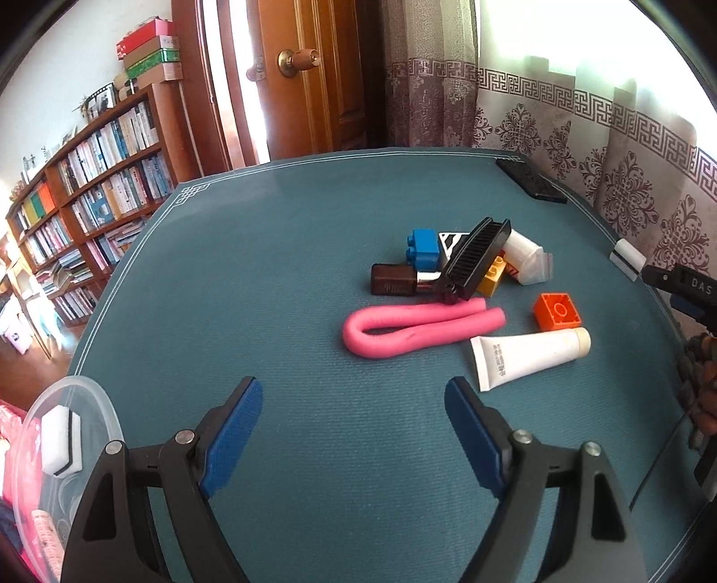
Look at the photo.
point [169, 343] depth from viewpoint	20.5 centimeters.
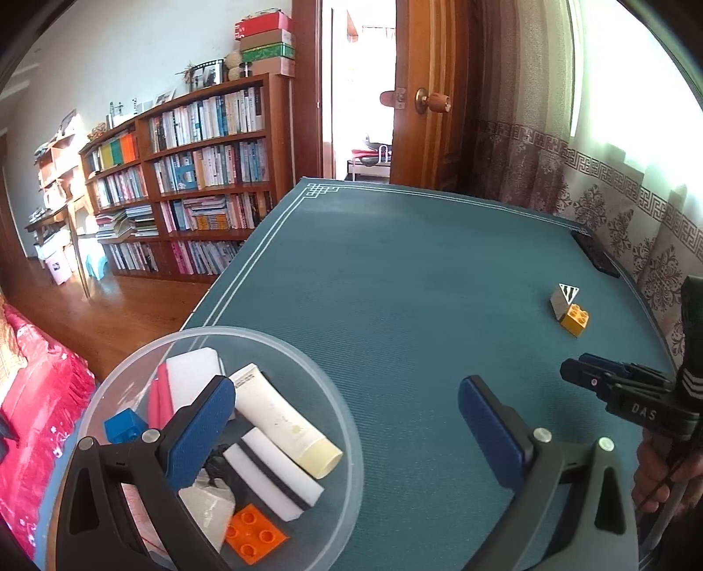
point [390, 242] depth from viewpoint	37.9 centimeters.
